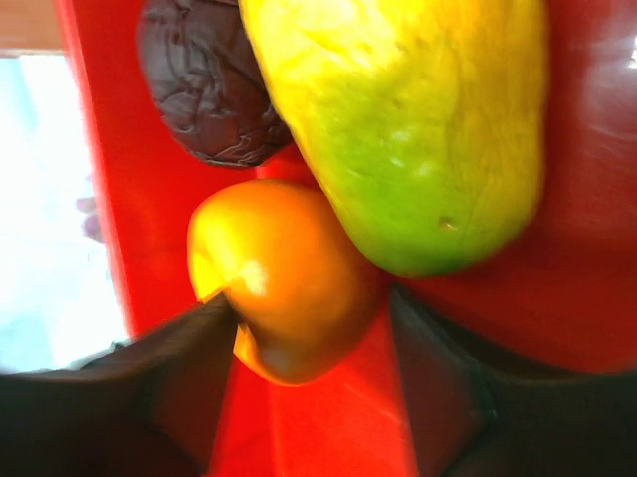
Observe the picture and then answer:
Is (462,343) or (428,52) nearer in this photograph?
(428,52)

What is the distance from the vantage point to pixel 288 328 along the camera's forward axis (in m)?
0.12

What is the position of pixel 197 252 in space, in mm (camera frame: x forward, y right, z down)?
(135, -42, 3)

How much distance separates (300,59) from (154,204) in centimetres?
11.7

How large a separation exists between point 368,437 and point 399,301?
10.3 cm

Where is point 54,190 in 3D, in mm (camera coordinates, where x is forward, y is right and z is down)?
(638, -436, -87)

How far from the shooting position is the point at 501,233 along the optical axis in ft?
0.28

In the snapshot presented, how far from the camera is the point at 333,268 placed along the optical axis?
117mm

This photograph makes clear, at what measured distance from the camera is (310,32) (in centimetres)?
7.5

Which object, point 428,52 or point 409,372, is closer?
point 428,52

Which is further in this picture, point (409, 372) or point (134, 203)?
point (134, 203)

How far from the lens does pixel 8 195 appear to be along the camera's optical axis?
62.4cm

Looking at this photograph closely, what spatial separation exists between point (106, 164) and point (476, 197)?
14.2cm

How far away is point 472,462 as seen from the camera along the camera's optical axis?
7.0 cm

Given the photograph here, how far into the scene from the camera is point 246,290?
116 millimetres

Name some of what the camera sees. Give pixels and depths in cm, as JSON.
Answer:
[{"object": "mango", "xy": [418, 130], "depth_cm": 7.3}, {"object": "dark round fruit", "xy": [204, 80], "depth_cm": 12.1}]

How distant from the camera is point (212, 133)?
13.3 cm

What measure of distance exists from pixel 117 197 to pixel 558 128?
15.9 cm
